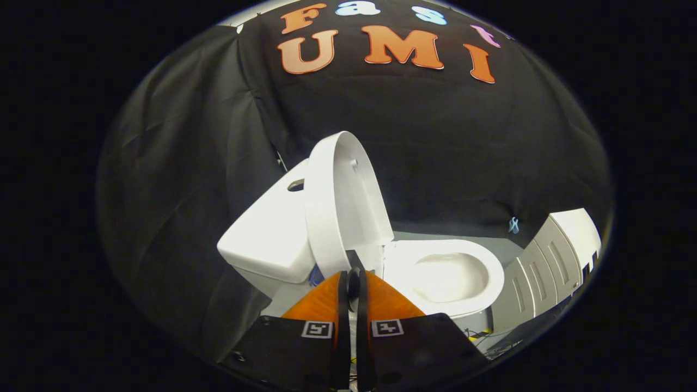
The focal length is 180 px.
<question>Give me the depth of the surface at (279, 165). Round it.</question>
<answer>Its depth is about 99 cm.</answer>
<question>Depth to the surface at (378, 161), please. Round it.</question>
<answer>It's 97 cm away.</answer>
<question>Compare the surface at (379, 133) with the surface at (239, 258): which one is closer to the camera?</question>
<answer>That would be the surface at (239, 258).</answer>
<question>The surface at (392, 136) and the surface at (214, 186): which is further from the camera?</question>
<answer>The surface at (392, 136) lies farther out.</answer>
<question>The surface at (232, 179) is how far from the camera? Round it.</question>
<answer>That's 76 cm.</answer>
